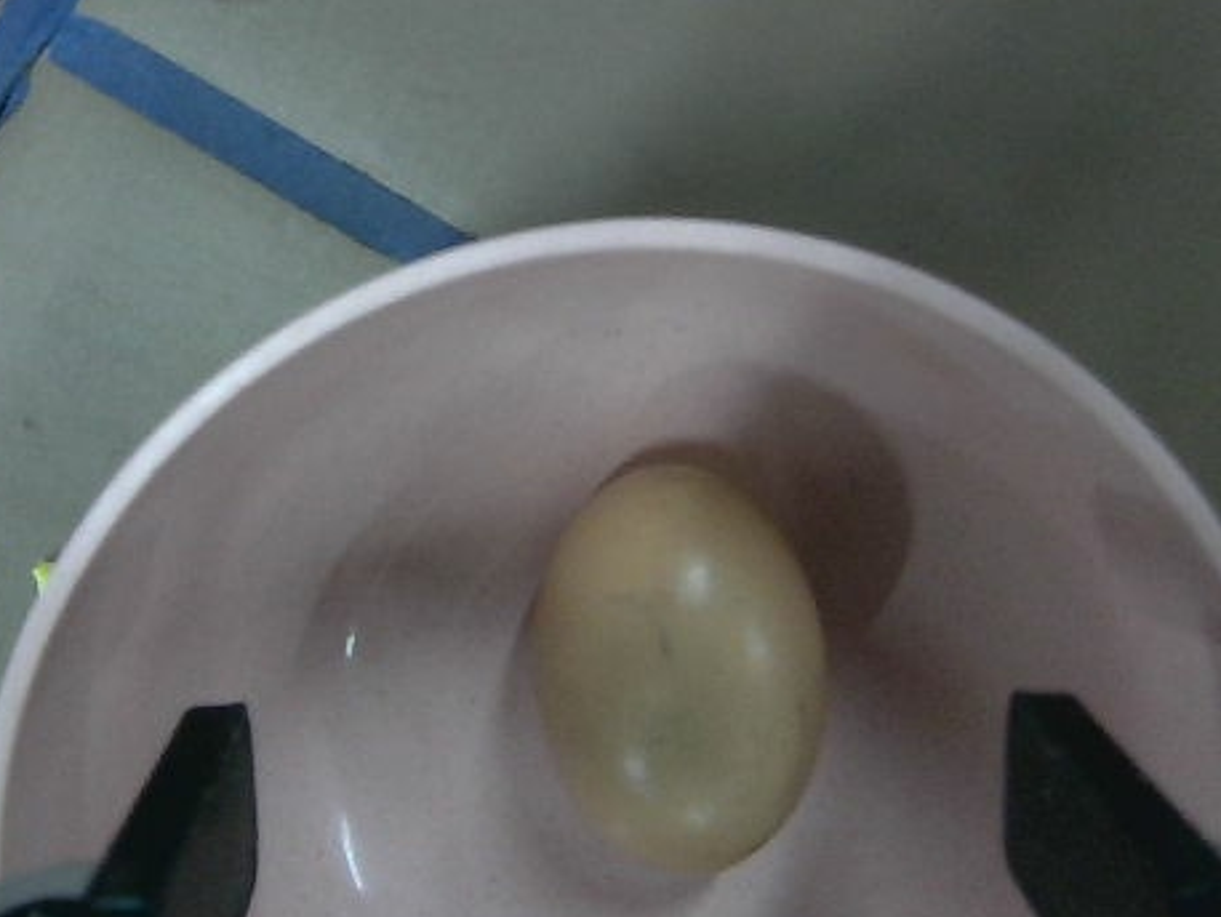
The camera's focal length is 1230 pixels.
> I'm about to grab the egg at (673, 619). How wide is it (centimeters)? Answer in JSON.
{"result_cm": 4.1}
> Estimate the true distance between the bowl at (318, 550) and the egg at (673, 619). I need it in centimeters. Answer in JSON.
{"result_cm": 5.6}
